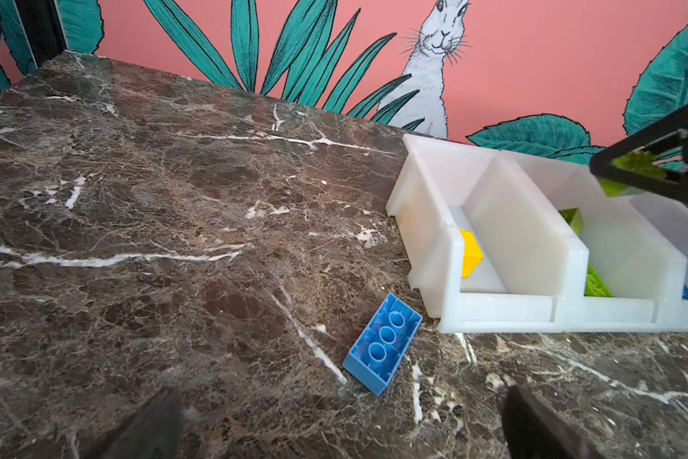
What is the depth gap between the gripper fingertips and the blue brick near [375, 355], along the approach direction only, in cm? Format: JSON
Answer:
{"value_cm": 10.7}
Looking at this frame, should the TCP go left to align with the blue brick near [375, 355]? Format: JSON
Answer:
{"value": false}
